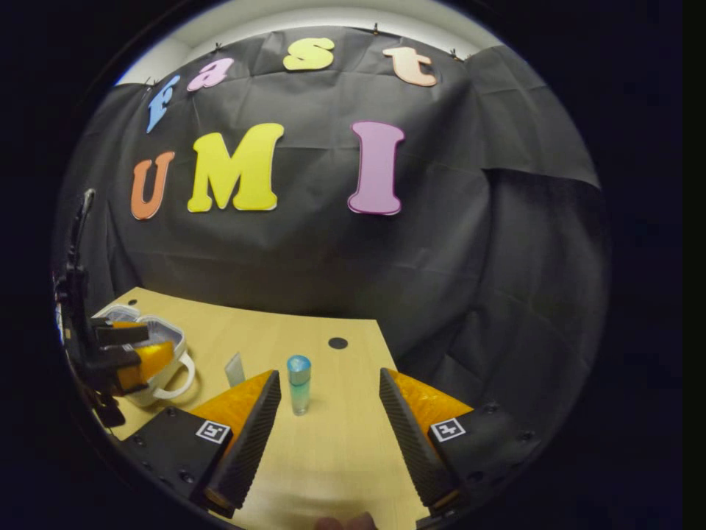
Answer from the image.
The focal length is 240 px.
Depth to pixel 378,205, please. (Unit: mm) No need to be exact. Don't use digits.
Six hundred sixty-one millimetres

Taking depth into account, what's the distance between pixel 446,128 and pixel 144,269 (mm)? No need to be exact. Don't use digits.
One thousand three hundred twenty-three millimetres

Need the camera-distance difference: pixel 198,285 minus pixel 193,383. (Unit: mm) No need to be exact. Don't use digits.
Three hundred forty-eight millimetres

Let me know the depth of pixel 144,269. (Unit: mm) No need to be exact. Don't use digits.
Six hundred fifty-two millimetres

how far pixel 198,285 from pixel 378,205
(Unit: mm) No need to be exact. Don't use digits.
Six hundred eighty-three millimetres

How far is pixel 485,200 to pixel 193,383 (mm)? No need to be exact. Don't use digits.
One thousand eighty-five millimetres

